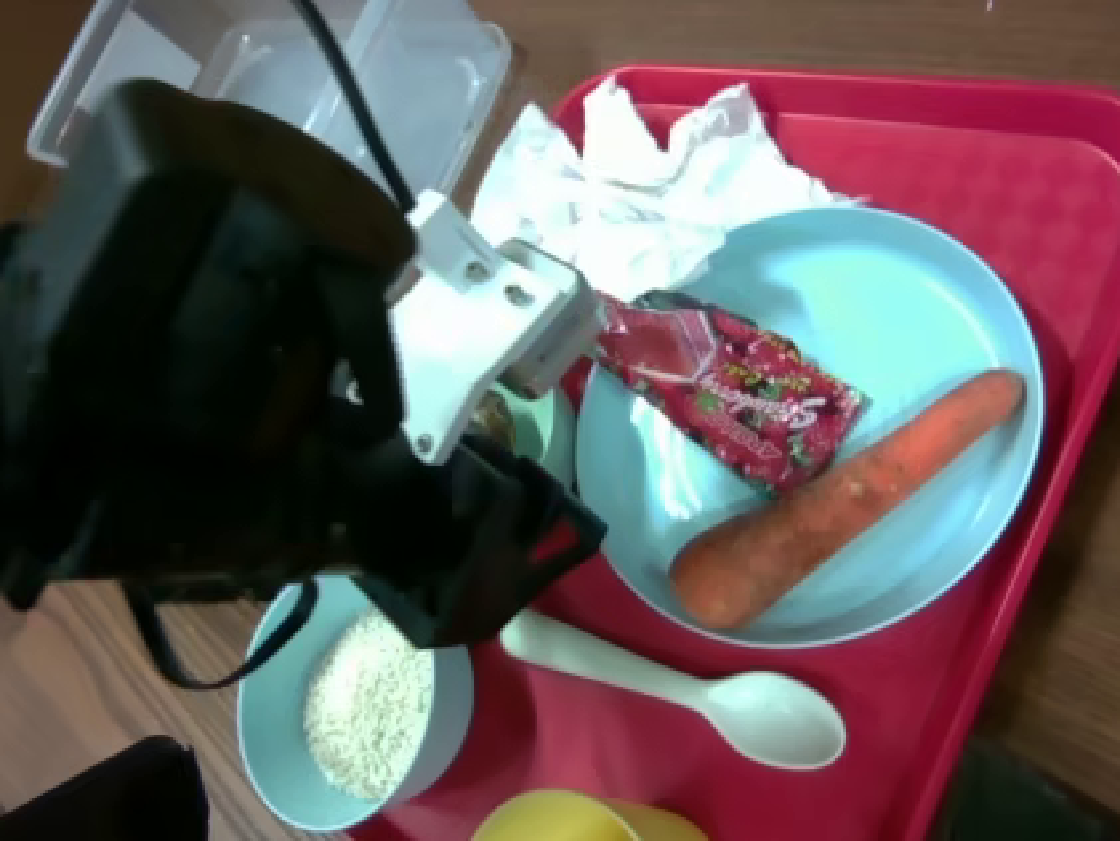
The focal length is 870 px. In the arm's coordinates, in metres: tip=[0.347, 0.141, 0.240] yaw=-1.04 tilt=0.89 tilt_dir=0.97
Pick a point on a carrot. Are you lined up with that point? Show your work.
Carrot: pixel (754, 557)
Where the gripper would land if it went straight down: (899, 781)
Error right in the image ≈ -0.036 m
Error up in the image ≈ 0.075 m
Image right, in the arm's axes = (cos(yaw), sin(yaw)) = (cos(-1.04), sin(-1.04)) = (0.506, -0.862)
Image up, in the arm's axes = (-sin(yaw), cos(yaw)) = (0.862, 0.506)
Move = error right × image right + error up × image up = -0.036 × (0.506, -0.862) + 0.075 × (0.862, 0.506) = (0.046, 0.069) m
Goal = tip + move = (0.347, 0.141) + (0.046, 0.069) = (0.393, 0.210) m
Distance to move = √(0.046² + 0.069²) = 0.083 m
Lined up (within 0.02 m)? 0.083 ≥ 0.02, so no
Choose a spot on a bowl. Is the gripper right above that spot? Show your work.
Bowl: pixel (309, 805)
Where the gripper would land if it went straight down: (899, 781)
Error right in the image ≈ -0.253 m
Error up in the image ≈ -0.012 m
Image right, in the arm's axes = (cos(yaw), sin(yaw)) = (cos(-1.04), sin(-1.04)) = (0.506, -0.862)
Image up, in the arm's axes = (-sin(yaw), cos(yaw)) = (0.862, 0.506)
Move = error right × image right + error up × image up = -0.253 × (0.506, -0.862) + (-0.012) × (0.862, 0.506) = (-0.138, 0.212) m
Goal = tip + move = (0.347, 0.141) + (-0.138, 0.212) = (0.209, 0.353) m
Distance to move = √((-0.138)² + 0.212²) = 0.253 m
Lined up (within 0.02 m)? 0.253 ≥ 0.02, so no
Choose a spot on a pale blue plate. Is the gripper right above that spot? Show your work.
Pale blue plate: pixel (855, 280)
Where the gripper would land if it went straight down: (899, 781)
Error right in the image ≈ 0.006 m (measured parallel to the ground, though from here the point appears left of the landing spot)
Error up in the image ≈ 0.197 m
Image right, in the arm's axes = (cos(yaw), sin(yaw)) = (cos(-1.04), sin(-1.04)) = (0.506, -0.862)
Image up, in the arm's axes = (-sin(yaw), cos(yaw)) = (0.862, 0.506)
Move = error right × image right + error up × image up = 0.006 × (0.506, -0.862) + 0.197 × (0.862, 0.506) = (0.173, 0.095) m
Goal = tip + move = (0.347, 0.141) + (0.173, 0.095) = (0.520, 0.236) m
Distance to move = √(0.173² + 0.095²) = 0.197 m
Lined up (within 0.02 m)? 0.197 ≥ 0.02, so no
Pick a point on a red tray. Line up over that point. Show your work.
Red tray: pixel (1038, 166)
Where the gripper would land if it went straight down: (899, 781)
Error right in the image ≈ 0.080 m
Error up in the image ≈ 0.229 m
Image right, in the arm's axes = (cos(yaw), sin(yaw)) = (cos(-1.04), sin(-1.04)) = (0.506, -0.862)
Image up, in the arm's axes = (-sin(yaw), cos(yaw)) = (0.862, 0.506)
Move = error right × image right + error up × image up = 0.080 × (0.506, -0.862) + 0.229 × (0.862, 0.506) = (0.238, 0.047) m
Goal = tip + move = (0.347, 0.141) + (0.238, 0.047) = (0.585, 0.188) m
Distance to move = √(0.238² + 0.047²) = 0.243 m
Already lined up (within 0.02 m)? 0.243 ≥ 0.02, so no
